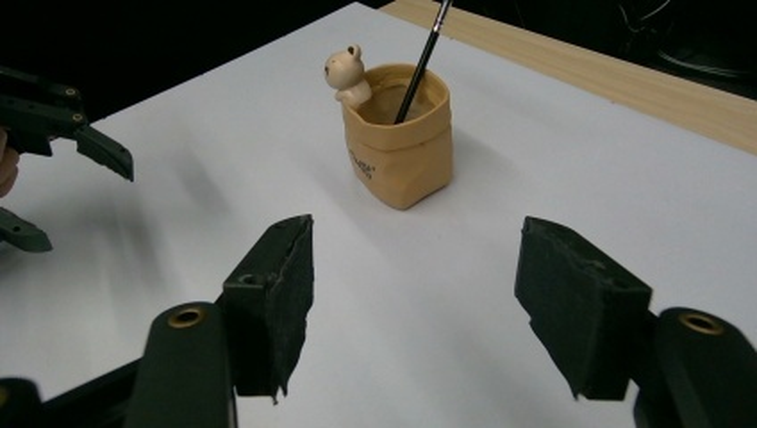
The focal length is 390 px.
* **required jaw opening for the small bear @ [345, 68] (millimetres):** 23
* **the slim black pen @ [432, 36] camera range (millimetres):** 256
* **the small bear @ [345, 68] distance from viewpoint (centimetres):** 24.7
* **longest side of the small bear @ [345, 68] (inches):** 1.4
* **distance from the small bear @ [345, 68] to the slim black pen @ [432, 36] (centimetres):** 6.3
